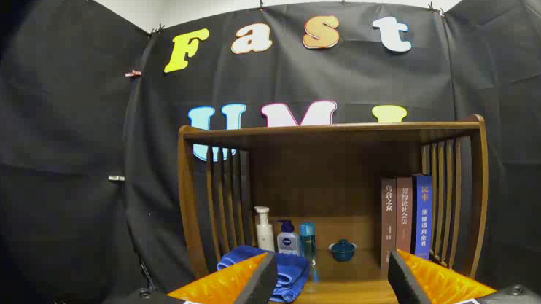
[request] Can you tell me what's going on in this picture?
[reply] A gripper with orange and black fingers faces a wooden shelf holding a blue cloth, some bottles, a small teal bowl and a few books, with colourful letters on a black backdrop behind it.
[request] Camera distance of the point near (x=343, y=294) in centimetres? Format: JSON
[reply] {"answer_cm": 38.4}
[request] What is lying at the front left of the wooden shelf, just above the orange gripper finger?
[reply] A blue towel
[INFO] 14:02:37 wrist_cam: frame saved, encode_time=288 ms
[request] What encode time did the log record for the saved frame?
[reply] 288 ms
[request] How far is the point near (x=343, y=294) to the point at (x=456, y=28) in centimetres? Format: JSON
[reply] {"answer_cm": 143.9}
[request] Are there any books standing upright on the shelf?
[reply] Yes, on the right side
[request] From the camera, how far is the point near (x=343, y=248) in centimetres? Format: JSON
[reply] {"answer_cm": 55.1}
